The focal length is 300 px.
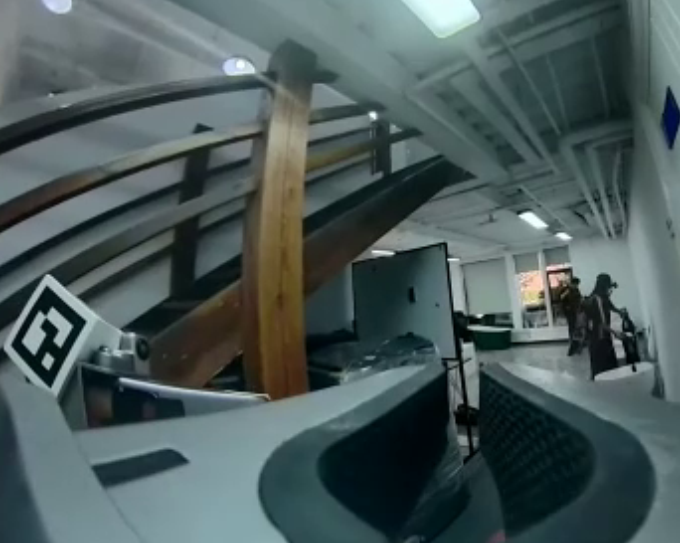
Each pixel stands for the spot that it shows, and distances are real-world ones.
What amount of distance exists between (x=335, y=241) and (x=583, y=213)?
377.2cm

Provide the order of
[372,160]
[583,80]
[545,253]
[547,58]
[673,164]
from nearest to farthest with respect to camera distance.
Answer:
[673,164] → [547,58] → [583,80] → [372,160] → [545,253]

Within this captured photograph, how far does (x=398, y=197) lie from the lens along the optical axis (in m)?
1.66

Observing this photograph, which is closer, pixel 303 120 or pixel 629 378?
pixel 303 120

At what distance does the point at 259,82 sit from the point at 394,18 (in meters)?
0.74

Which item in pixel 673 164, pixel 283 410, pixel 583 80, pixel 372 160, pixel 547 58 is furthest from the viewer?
pixel 372 160

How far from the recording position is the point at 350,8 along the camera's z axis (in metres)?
1.14

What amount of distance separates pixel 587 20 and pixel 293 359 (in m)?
1.72

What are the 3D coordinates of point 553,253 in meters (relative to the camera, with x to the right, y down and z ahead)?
(3.451, -0.197, 4.094)

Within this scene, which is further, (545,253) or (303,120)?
(545,253)

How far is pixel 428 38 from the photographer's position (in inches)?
48.71

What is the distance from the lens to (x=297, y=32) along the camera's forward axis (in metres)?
1.07

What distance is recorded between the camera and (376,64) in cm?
130.8

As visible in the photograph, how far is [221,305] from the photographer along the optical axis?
1062 mm

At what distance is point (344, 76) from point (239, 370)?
145.3cm

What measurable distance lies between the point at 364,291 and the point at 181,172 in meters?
1.85

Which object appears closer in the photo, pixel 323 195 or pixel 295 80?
pixel 295 80

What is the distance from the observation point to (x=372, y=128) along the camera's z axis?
3.54m

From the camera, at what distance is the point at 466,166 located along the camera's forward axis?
221.3 cm

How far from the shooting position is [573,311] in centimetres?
376.7

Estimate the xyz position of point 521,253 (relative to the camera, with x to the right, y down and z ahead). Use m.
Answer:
(3.019, -0.230, 4.437)

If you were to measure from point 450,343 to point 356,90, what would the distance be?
6.029 ft

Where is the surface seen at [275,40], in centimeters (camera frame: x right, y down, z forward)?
(-34.6, -94.4, 111.8)
